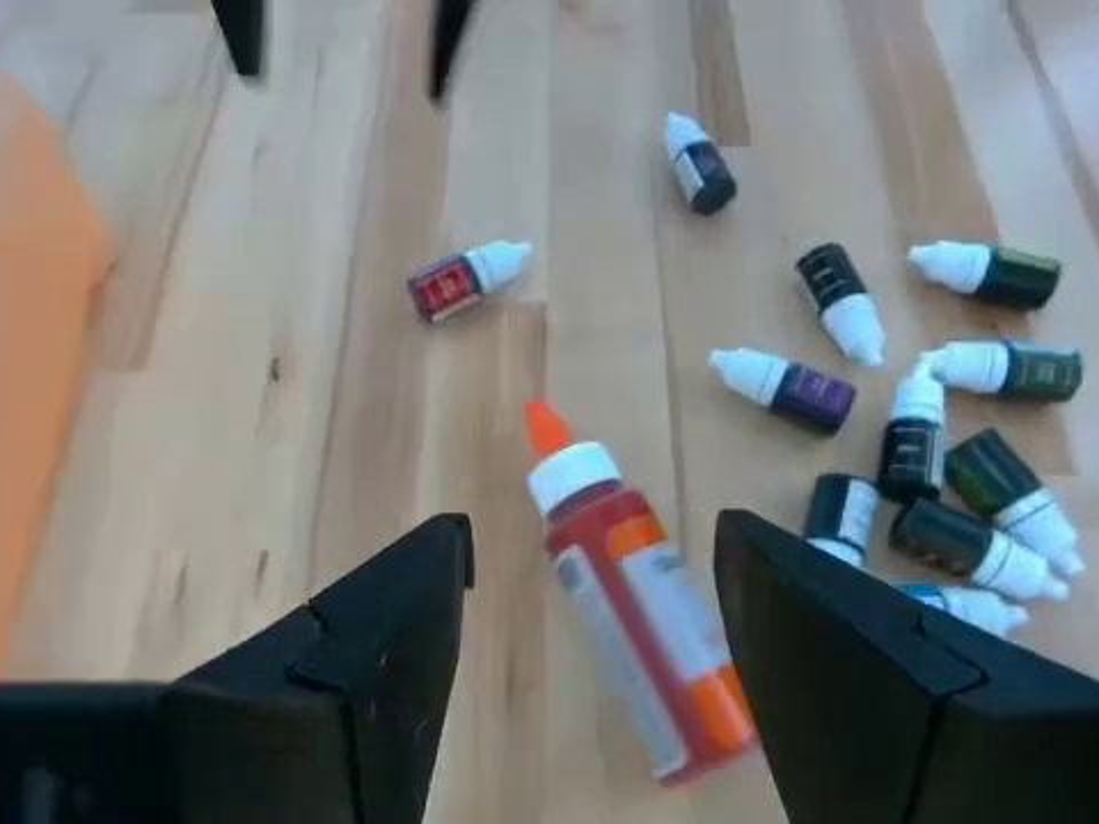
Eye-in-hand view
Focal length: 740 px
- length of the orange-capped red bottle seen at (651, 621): 12 cm
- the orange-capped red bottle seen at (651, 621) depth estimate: 20 cm
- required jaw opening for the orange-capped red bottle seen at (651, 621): 3 cm
